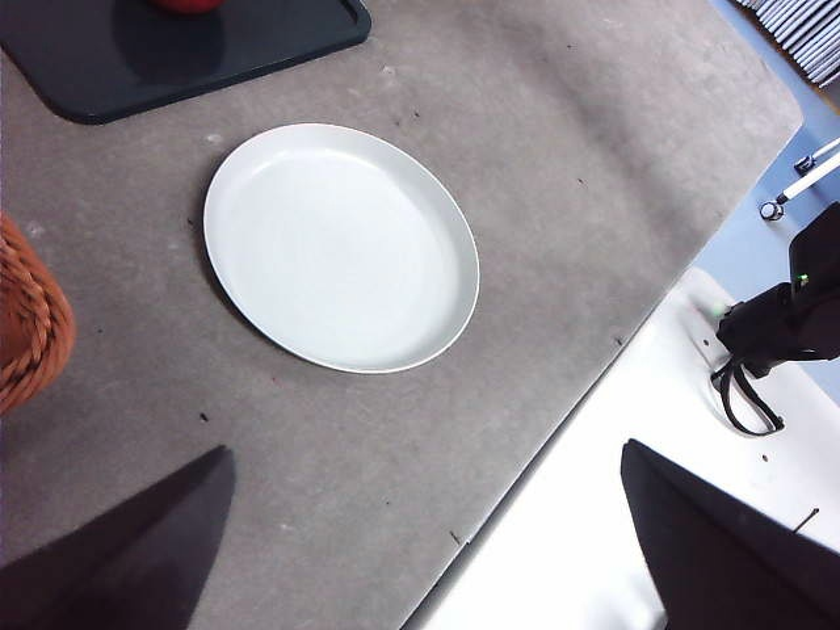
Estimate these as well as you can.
Input: How much lateral travel brings the tool tip in line with the plate near (x=339, y=246)? Reply in plain English.
Output: The left/right gap between the gripper fingers and the plate near (x=339, y=246) measures 6.3 cm left.
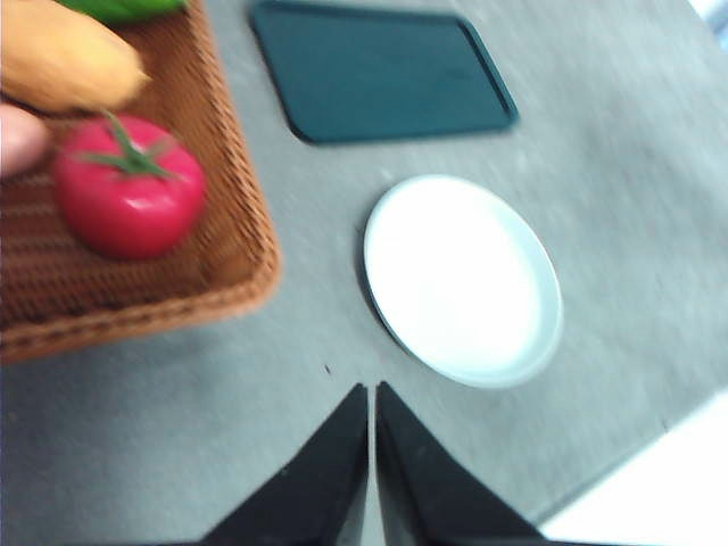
Input: How much lateral travel brings the tool tip in line with the red tomato near (x=130, y=187)? Reply in plain English.
Output: The left/right gap between the gripper fingers and the red tomato near (x=130, y=187) measures 12.8 cm left.
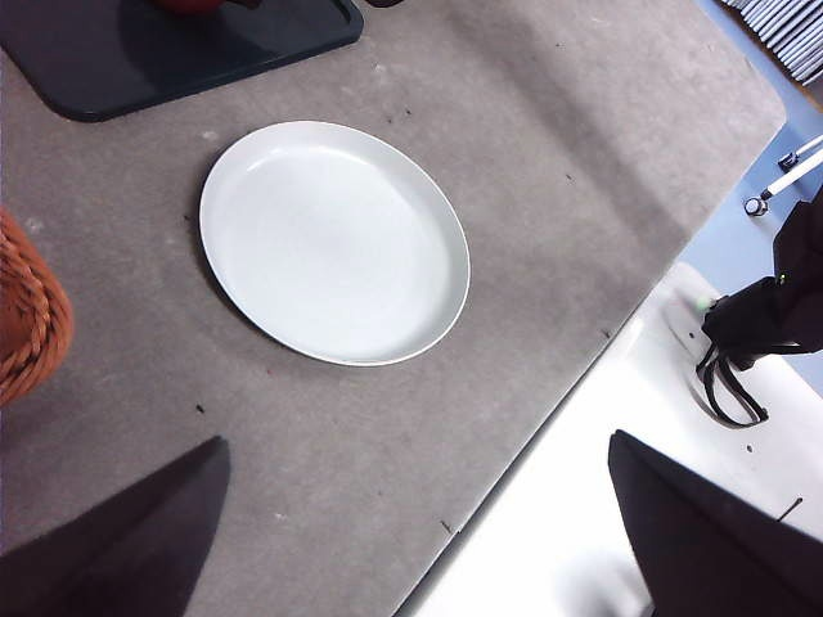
Input: How much lateral travel brings the tool tip in line with the plate near (x=332, y=241)? Reply in plain English.
Output: The left/right gap between the gripper fingers and the plate near (x=332, y=241) measures 6.3 cm left.
